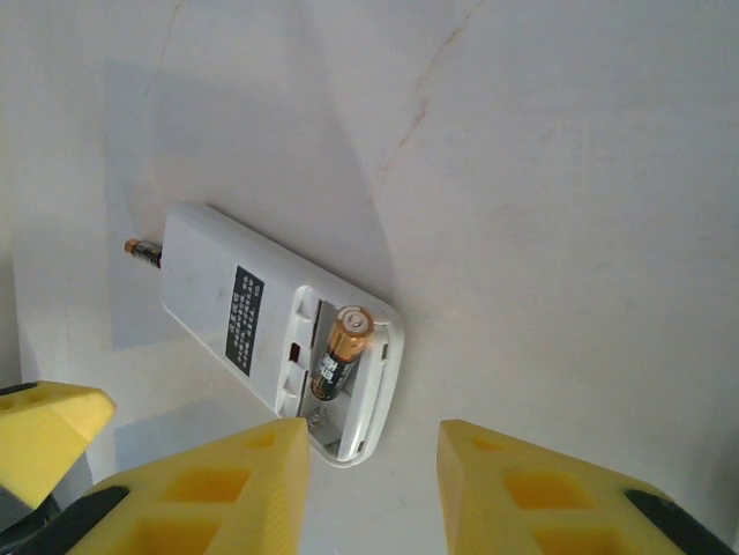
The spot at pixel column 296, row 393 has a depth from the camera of 149 mm.
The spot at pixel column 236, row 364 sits 168 mm from the camera.
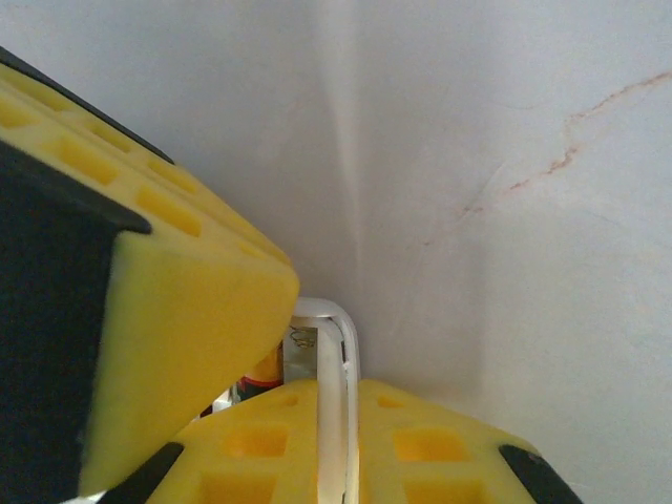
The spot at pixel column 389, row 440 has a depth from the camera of 65 mm.
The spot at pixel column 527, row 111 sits 84 mm from the camera.
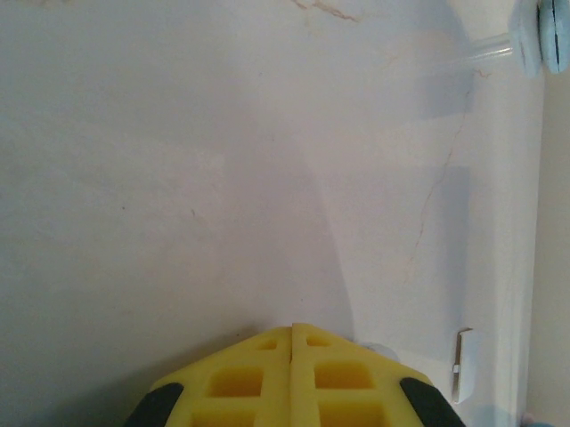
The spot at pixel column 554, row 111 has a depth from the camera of 630 mm.
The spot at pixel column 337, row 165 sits 119 mm from the camera.
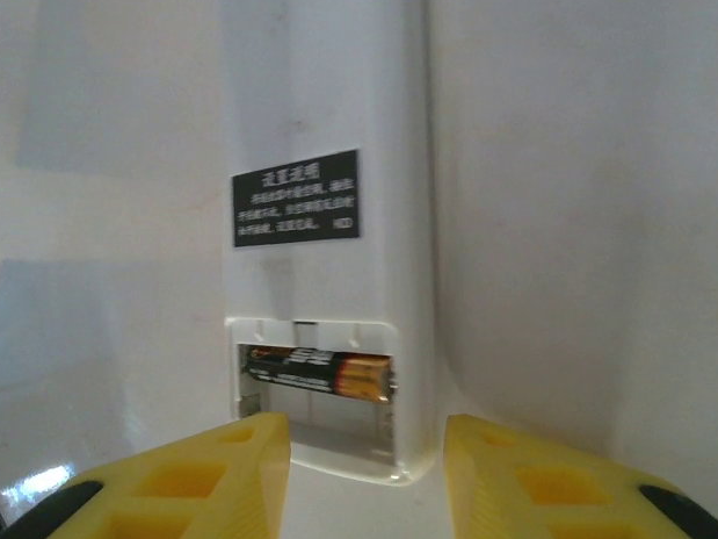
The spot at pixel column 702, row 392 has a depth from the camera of 73 mm.
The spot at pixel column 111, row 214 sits 176 mm from the camera.
